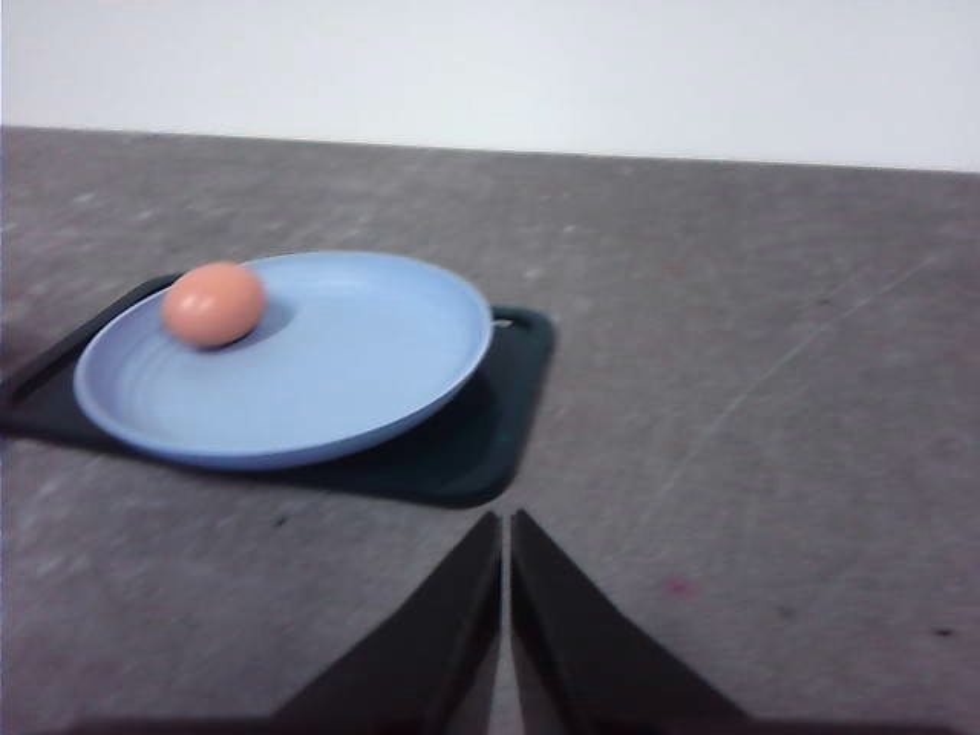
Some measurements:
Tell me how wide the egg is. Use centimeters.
About 5.3 cm
